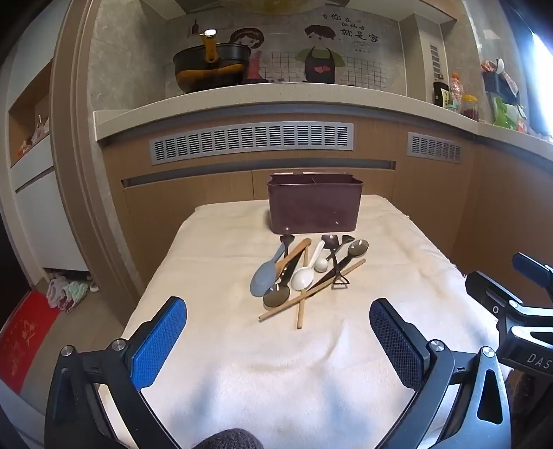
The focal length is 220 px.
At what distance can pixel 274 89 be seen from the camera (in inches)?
18.62

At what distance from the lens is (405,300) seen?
0.25 m

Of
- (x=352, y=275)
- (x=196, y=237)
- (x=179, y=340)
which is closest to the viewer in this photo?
(x=179, y=340)

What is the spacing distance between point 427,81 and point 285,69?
762mm

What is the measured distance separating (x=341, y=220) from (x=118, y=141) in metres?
0.69

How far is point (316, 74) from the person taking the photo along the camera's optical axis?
92.6 cm

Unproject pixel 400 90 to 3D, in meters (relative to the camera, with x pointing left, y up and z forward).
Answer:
(-0.726, 0.803, 0.939)

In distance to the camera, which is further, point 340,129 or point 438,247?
point 438,247

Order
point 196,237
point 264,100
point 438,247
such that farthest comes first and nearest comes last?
1. point 438,247
2. point 264,100
3. point 196,237

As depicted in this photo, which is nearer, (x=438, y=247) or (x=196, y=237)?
(x=196, y=237)

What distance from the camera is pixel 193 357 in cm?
19.6

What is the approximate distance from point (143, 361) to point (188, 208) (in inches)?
24.40

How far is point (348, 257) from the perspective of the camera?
1.140ft

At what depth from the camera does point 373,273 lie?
1.023 feet

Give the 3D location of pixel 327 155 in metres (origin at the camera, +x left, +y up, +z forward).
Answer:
(-0.144, 0.195, 0.577)

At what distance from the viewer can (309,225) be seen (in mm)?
428

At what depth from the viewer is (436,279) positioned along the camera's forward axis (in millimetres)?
272

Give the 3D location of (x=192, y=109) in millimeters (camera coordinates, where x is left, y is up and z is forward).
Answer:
(219, 304, 483)

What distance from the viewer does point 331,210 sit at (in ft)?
1.36

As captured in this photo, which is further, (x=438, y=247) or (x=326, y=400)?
(x=438, y=247)

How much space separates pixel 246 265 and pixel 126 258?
1.965ft

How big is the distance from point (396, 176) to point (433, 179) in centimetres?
17.0

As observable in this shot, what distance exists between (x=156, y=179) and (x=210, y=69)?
42.0cm
